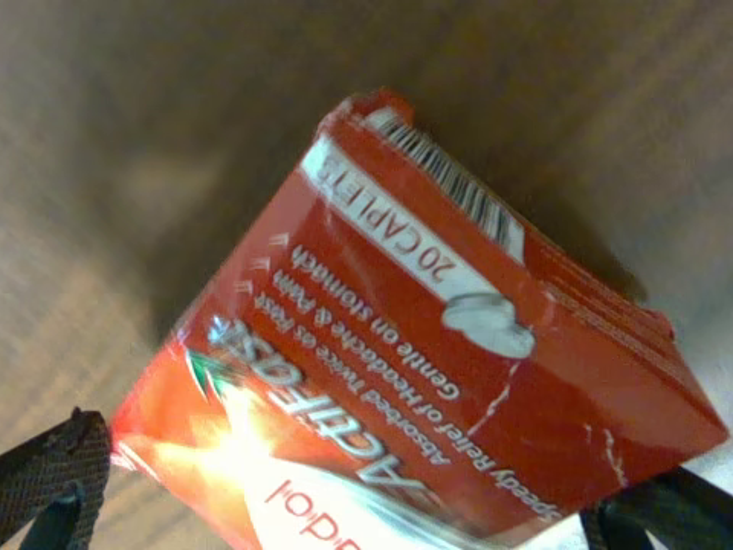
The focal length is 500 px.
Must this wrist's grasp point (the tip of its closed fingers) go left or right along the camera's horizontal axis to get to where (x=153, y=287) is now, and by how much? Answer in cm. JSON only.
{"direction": "left", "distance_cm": 4.6}

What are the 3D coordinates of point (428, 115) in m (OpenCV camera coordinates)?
(0.011, -0.030, 0.092)

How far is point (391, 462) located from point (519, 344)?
0.091ft

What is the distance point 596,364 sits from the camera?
0.224 feet

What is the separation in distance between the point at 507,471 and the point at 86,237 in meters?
0.10

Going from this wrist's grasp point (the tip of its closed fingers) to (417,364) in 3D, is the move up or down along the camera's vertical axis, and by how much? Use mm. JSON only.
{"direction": "up", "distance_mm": 22}

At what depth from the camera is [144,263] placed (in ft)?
0.38

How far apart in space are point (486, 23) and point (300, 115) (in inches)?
1.46

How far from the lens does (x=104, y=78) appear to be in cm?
10.0

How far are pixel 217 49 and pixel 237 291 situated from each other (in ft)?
0.17

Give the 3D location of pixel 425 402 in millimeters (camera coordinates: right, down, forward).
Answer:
(9, 19, 74)

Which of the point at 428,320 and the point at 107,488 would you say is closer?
the point at 428,320

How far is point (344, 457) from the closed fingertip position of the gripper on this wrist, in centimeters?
1.6

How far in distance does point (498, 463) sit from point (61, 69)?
0.375ft

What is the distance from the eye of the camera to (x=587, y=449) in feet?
0.24

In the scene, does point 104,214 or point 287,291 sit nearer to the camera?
point 287,291

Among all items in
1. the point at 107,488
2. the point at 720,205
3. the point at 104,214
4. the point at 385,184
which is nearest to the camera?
the point at 385,184

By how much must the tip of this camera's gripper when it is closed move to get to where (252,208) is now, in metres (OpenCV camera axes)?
(-0.019, -0.049, 0.010)

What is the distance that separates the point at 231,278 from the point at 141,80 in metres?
0.05

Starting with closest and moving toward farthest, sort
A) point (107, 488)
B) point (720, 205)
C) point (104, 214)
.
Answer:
point (720, 205), point (104, 214), point (107, 488)

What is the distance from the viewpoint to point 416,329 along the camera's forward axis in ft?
0.23

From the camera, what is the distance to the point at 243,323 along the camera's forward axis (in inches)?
2.93

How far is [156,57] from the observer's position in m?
0.10

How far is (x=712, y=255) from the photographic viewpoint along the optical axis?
0.306 ft

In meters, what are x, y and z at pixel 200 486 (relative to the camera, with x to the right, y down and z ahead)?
(-0.030, 0.038, 0.088)

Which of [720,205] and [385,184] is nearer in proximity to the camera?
[385,184]

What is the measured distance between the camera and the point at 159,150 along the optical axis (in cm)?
10.4
